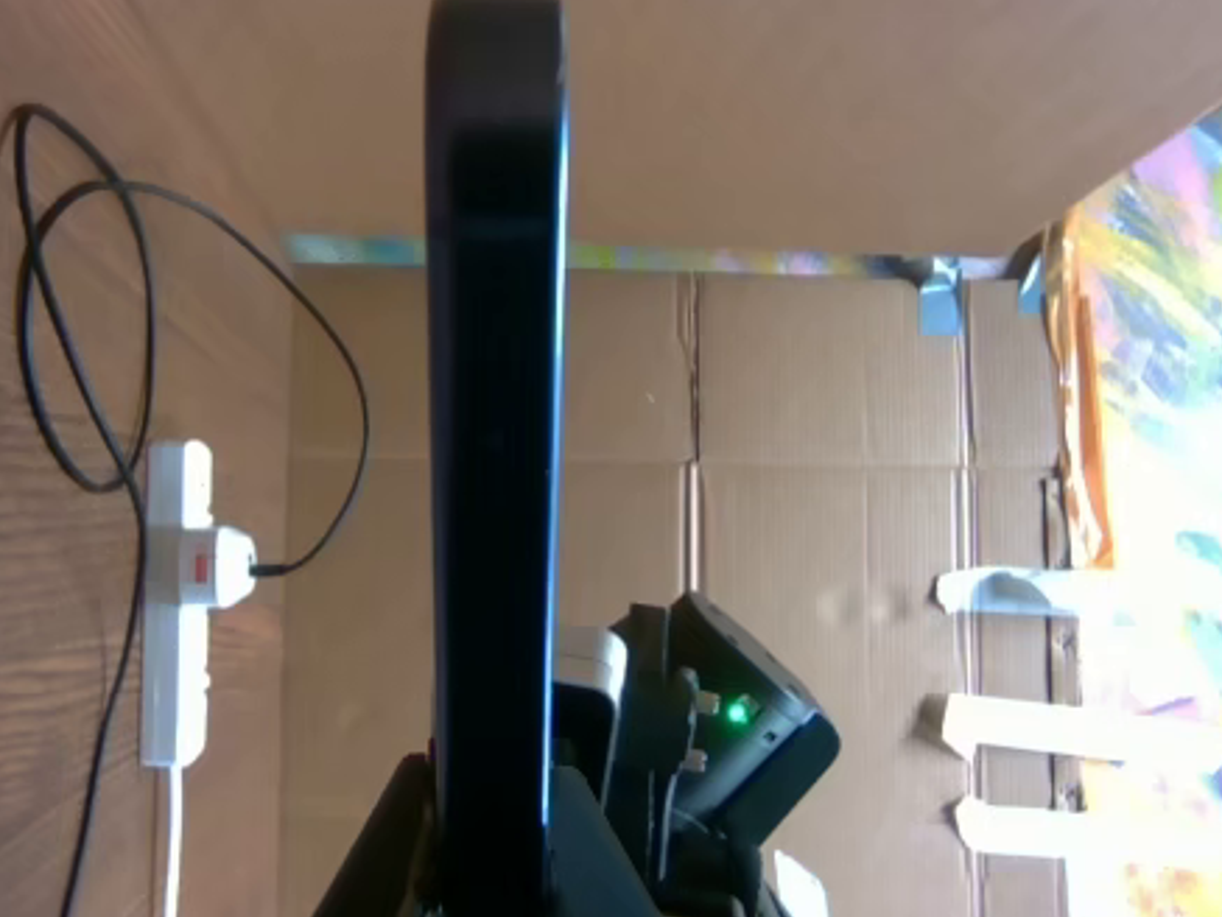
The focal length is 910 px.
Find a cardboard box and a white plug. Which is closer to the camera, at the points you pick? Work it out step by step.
Cardboard box: pixel (812, 448), depth: about 99.2 cm
White plug: pixel (202, 552), depth: about 55.6 cm
Depths: 55.6 < 99.2
Closer: white plug
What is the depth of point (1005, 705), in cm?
96.4
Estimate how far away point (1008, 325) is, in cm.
100.3
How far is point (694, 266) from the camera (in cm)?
100.2
